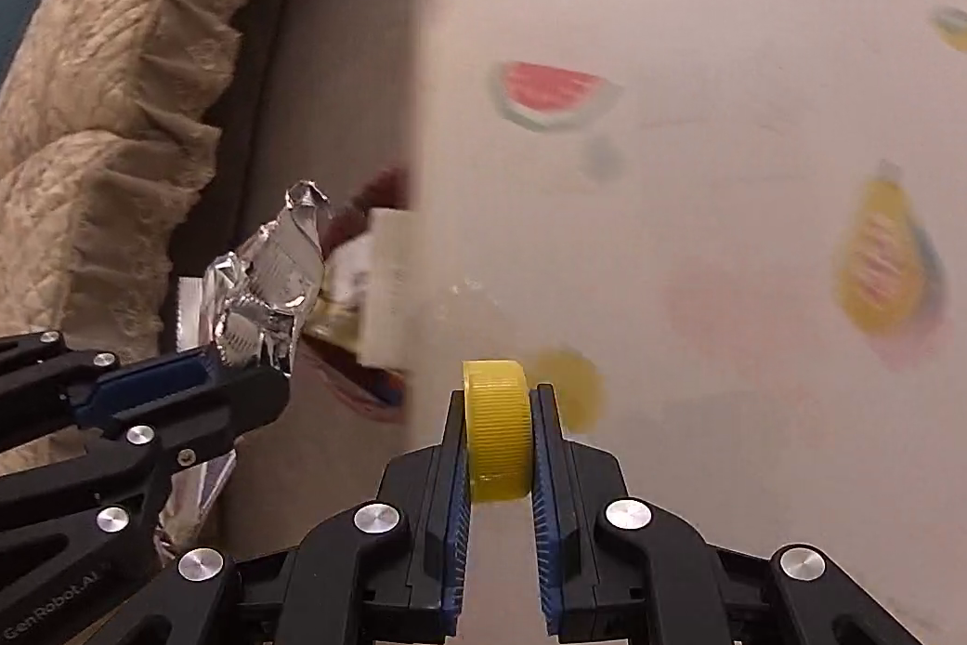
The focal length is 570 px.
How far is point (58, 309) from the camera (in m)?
0.50
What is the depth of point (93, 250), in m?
0.55
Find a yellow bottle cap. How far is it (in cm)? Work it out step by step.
Position in the image: (495, 392)
Opposite edges: (493, 361), (503, 499)
Size in the image = sqrt((503 - 493)^2 + (499 - 361)^2) = 138 px
Physical size: about 2.8 cm
Depth = focal length * physical size / size in the image = 570 * 2.8 / 138 = 11.6 cm
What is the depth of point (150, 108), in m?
0.63
